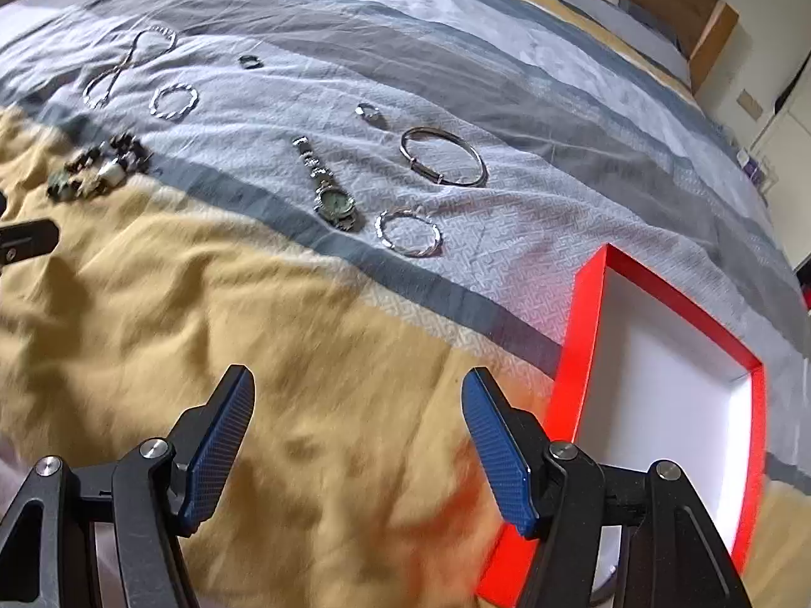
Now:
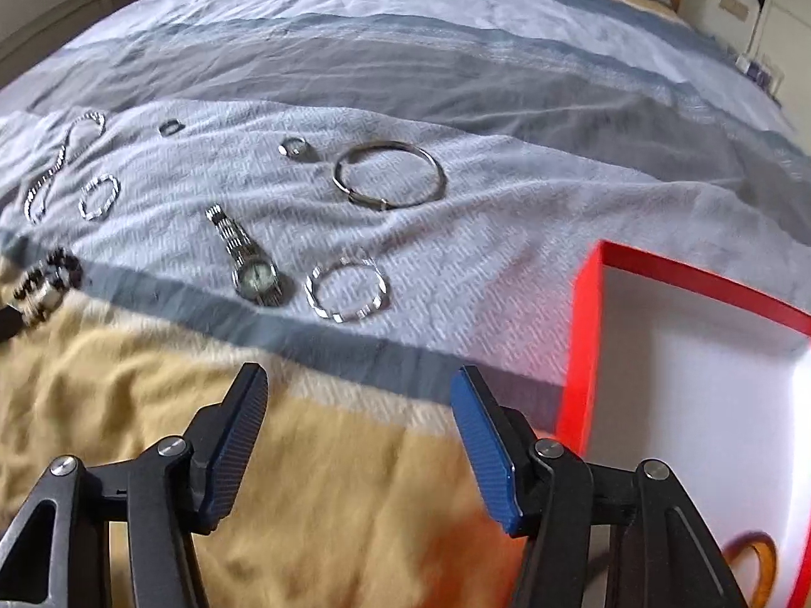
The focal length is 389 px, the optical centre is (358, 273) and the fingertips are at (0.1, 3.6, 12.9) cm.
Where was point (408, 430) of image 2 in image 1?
[453, 348]
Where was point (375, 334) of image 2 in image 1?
[431, 270]
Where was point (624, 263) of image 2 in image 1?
[620, 268]
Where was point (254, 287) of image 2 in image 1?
[332, 212]
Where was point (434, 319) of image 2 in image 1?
[475, 271]
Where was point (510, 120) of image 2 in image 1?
[541, 144]
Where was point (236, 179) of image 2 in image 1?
[317, 122]
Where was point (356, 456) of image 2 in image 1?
[411, 360]
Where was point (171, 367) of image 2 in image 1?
[250, 258]
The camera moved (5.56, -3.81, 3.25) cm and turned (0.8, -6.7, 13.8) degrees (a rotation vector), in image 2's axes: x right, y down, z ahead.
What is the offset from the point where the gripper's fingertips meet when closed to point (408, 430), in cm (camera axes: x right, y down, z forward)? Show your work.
Same point in image 1: (453, 348)
Lens distortion: small
With the camera's turn undone = (453, 348) rotated by (-0.8, 6.7, -13.8) degrees = (519, 325)
Parallax in x = 519 - 408 = 111 px
Pixels from centre = 519 - 358 = 161 px
Depth = (focal length * move right - pixels from centre * move ahead) / parallax = (389 * 5.56 - 161 * 3.25) / 111 = (2162.84 - 523.25) / 111 = 1639.59 / 111 = 14.8 cm
Right of the camera ≈ 2.0 cm
Down from the camera ≈ 6.4 cm
From the fingertips = (right, down, depth) - fingertips = (2.0, 6.4, 14.8) - (0.1, 3.6, 12.9) = (1.9, 2.8, 1.9) cm
Is that point where the fingertips would close? no
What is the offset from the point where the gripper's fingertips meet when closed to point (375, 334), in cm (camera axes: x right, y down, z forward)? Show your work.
Same point in image 1: (431, 270)
Lens distortion: small
With the camera's turn undone = (431, 270) rotated by (-0.8, 6.7, -13.8) degrees = (477, 252)
Parallax in x = 477 - 375 = 102 px
Pixels from centre = 477 - 358 = 119 px
Depth = (focal length * move right - pixels from centre * move ahead) / parallax = (389 * 5.56 - 119 * 3.25) / 102 = (2162.84 - 386.75) / 102 = 1776.09 / 102 = 17.4 cm
Right of the camera = (x - centre x) * depth / focal length = (375 - 358) * 17.4 / 389 = 0.8 cm
Down from the camera = (y - centre y) * depth / focal length = (334 - 273) * 17.4 / 389 = 2.7 cm
From the fingertips = (right, down, depth) - fingertips = (0.8, 2.7, 17.4) - (0.1, 3.6, 12.9) = (0.7, -0.9, 4.5) cm
Is that point where the fingertips would close? no
